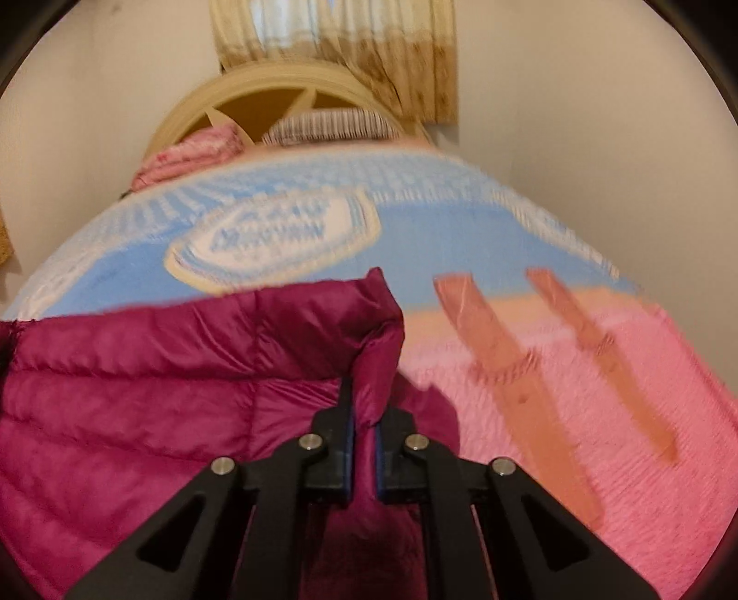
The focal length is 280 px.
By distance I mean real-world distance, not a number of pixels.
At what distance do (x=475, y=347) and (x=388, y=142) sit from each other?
1230 mm

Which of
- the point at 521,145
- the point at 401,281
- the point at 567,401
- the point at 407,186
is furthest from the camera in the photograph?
the point at 521,145

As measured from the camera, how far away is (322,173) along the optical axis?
66.7 cm

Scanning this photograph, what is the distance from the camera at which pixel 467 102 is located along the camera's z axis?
129.1 centimetres

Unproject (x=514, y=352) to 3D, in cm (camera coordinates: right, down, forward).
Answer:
(12.7, 3.0, 20.8)

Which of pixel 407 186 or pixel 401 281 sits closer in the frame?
pixel 401 281

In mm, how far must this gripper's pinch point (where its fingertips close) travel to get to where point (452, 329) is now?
136

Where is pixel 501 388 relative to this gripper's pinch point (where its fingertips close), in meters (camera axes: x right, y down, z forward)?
(0.101, 0.016, 0.055)

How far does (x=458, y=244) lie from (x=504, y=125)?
5.690ft

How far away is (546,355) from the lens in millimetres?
202

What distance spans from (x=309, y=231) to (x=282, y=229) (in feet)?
0.155

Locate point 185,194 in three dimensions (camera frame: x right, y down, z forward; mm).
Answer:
(-527, -366, 674)

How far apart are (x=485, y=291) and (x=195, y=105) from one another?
6.148ft

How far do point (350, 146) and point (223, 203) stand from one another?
73.1cm

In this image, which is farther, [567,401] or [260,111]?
[260,111]

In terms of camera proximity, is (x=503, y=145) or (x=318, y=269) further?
(x=503, y=145)

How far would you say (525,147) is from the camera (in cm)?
132.3

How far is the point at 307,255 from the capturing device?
348mm

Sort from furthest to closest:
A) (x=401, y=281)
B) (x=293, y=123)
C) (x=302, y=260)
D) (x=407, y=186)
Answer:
(x=293, y=123), (x=407, y=186), (x=302, y=260), (x=401, y=281)

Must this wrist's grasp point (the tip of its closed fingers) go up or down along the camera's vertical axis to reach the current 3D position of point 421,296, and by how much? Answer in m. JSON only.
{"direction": "up", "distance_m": 0.057}

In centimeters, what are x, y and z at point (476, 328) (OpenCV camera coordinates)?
(10.1, 1.0, 23.5)

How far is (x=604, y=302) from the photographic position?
0.847ft

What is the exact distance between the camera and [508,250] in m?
0.340

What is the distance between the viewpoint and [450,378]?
7.82 inches

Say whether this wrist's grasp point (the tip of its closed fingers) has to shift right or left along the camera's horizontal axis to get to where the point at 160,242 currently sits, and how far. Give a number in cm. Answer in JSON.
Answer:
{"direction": "left", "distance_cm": 37.4}

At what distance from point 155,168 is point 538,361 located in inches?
61.98

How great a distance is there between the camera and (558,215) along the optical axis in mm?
1198
